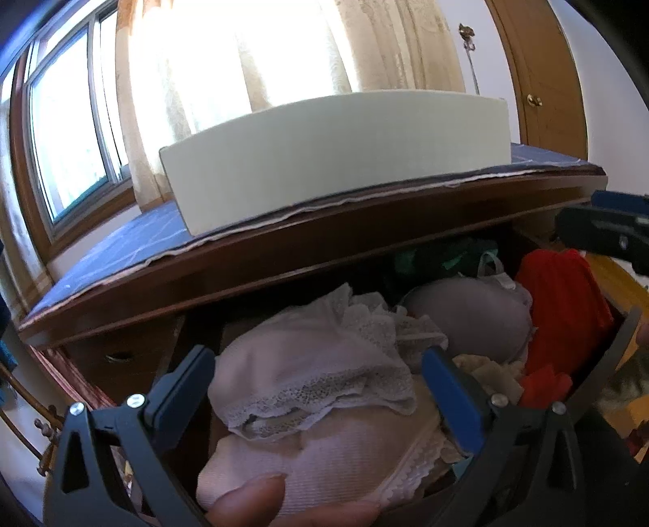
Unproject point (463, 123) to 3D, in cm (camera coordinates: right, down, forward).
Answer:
(16.2, -17.1, 20.1)

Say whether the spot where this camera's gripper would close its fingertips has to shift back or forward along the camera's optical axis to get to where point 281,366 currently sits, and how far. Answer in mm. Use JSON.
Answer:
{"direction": "forward", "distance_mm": 26}

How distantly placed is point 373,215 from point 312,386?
15.4 cm

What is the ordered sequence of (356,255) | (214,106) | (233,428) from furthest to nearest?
(214,106) → (356,255) → (233,428)

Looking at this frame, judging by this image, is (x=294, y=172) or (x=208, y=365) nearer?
(x=208, y=365)

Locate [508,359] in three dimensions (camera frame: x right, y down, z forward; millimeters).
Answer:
(155, 66, 149)

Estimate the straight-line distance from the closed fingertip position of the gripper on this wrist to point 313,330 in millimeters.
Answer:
47

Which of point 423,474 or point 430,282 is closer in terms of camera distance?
point 423,474

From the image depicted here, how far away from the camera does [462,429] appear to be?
6.3cm

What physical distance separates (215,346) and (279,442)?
0.627 ft

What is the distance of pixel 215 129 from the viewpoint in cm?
17.5

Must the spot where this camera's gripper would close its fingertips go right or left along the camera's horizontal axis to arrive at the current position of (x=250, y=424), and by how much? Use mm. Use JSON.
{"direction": "left", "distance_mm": 41}

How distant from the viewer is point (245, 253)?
0.717 ft

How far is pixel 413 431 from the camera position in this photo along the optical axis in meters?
0.109

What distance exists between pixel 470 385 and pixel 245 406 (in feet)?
0.438

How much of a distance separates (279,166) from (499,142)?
0.906ft

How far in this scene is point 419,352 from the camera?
166 mm

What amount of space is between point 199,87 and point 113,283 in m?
0.652

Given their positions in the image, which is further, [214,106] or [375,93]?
[214,106]

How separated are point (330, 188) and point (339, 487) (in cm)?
23.3

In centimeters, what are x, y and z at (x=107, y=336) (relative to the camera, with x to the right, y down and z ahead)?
(-32.8, 9.3, 27.6)

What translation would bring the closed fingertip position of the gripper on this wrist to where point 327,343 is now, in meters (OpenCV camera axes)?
(0.007, 0.009, 0.030)

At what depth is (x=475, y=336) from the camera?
162 mm

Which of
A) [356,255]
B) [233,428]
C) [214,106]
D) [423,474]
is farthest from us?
[214,106]

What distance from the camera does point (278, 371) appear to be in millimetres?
155

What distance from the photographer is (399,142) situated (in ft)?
0.686

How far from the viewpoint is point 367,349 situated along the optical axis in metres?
0.146
